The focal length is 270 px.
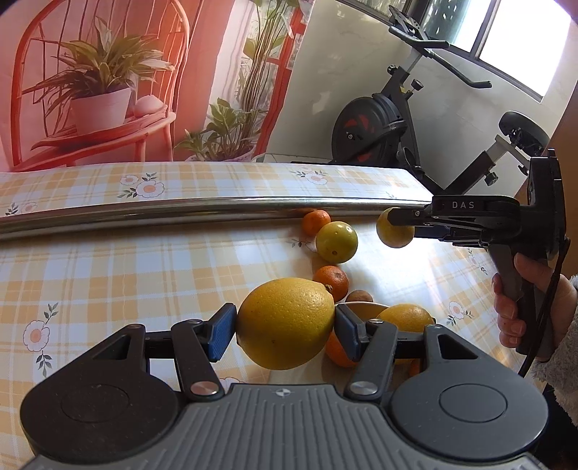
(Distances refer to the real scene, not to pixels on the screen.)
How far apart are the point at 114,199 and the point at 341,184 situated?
1.170ft

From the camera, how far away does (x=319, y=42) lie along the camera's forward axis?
1074 mm

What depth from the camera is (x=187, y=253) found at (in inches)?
10.34

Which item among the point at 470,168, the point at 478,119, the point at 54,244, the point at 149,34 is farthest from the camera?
the point at 478,119

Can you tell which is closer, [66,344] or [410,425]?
[410,425]

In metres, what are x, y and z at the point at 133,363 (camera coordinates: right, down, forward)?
(-0.045, 0.035, 0.066)

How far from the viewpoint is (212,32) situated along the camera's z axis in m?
0.490

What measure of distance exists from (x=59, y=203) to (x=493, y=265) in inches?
29.01

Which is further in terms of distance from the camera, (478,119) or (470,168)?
(478,119)

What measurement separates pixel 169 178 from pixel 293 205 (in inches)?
6.92

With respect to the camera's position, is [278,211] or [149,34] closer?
[278,211]

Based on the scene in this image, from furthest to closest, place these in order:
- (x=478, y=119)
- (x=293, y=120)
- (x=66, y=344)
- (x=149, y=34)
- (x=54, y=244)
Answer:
(x=293, y=120) > (x=478, y=119) > (x=149, y=34) > (x=54, y=244) > (x=66, y=344)

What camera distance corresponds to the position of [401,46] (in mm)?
1150

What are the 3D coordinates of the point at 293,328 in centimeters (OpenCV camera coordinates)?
(0.4, 3.9, 12.3)

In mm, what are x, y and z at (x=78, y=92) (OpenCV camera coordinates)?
(-384, -286, 332)

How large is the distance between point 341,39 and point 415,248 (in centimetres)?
128.9

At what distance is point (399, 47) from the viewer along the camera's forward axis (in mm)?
1155

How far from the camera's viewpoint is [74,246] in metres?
0.222

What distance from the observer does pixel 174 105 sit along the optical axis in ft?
1.881

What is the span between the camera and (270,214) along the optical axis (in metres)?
0.319

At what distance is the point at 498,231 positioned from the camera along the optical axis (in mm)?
185

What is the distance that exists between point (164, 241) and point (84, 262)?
9.0 centimetres

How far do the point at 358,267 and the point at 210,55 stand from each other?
62.2 cm
